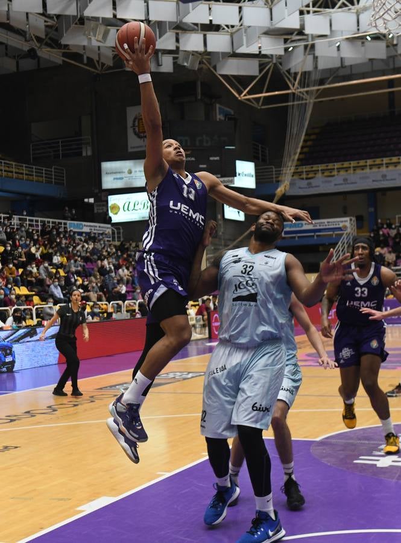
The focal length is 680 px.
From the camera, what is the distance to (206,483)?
596cm

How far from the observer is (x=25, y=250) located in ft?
77.3

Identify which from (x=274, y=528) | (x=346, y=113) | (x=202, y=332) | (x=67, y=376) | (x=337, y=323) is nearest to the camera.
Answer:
(x=274, y=528)

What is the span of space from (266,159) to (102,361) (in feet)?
84.1

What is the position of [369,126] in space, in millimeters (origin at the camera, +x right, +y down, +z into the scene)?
(9863, -8471, 40000)

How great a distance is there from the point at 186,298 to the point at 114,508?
6.28 feet

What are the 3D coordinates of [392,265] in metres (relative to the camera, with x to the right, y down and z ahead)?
(9.19, -0.27, 32.81)

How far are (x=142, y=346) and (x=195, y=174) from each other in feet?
49.1

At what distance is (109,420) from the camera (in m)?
4.53

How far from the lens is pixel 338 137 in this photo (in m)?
40.2

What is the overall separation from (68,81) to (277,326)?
107ft

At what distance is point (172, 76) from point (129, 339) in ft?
59.2

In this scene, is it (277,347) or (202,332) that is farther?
(202,332)

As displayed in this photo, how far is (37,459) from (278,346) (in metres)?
3.69

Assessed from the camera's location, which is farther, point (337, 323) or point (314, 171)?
point (314, 171)

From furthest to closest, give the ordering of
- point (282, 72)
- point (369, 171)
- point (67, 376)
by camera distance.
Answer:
point (369, 171)
point (282, 72)
point (67, 376)

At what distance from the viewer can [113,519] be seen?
503cm

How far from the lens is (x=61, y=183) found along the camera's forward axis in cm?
3478

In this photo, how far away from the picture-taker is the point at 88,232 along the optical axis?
30.5 m

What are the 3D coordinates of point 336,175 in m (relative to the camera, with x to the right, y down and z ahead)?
(7.21, -5.08, 36.41)

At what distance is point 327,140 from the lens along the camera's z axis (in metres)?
40.5

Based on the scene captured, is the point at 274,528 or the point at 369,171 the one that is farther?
the point at 369,171

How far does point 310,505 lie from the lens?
206 inches
